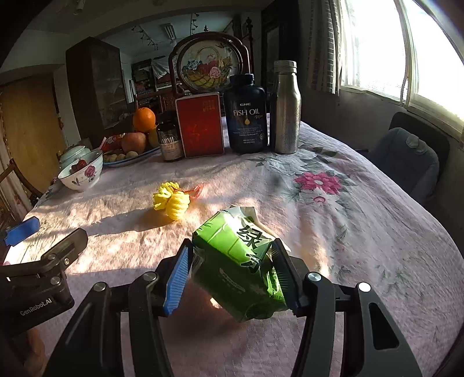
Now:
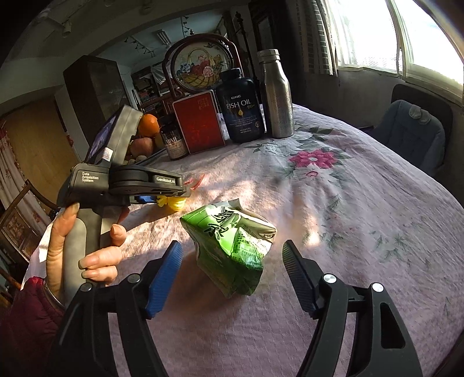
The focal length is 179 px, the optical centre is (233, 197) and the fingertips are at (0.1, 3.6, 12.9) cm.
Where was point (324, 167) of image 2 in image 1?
[330, 193]
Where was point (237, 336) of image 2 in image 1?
[246, 371]
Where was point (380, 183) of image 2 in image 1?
[383, 215]
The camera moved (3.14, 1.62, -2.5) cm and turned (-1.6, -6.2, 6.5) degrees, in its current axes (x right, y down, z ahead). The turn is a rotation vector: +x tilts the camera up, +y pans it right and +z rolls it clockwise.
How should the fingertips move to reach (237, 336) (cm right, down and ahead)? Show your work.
Same point in image 1: (246, 371)
Lens distortion: too large to triangulate
Depth: about 11.4 cm
Right of the camera: about 0.3 cm
Down from the camera: about 11.4 cm
Offset = (right, down, depth) - fingertips = (0.3, 11.4, 11.4) - (0.1, 3.6, 12.9) = (0.2, 7.8, -1.5) cm
Between the fingers? no
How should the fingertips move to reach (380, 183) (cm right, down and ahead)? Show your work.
Same point in image 1: (383, 215)
Lens distortion: too large to triangulate
Depth: about 19.9 cm
Right of the camera: about 22.1 cm
Down from the camera: about -2.2 cm
Offset = (right, down, depth) - fingertips = (22.1, -2.2, 19.9) - (0.1, 3.6, 12.9) = (22.0, -5.8, 7.0) cm
Between the fingers? no
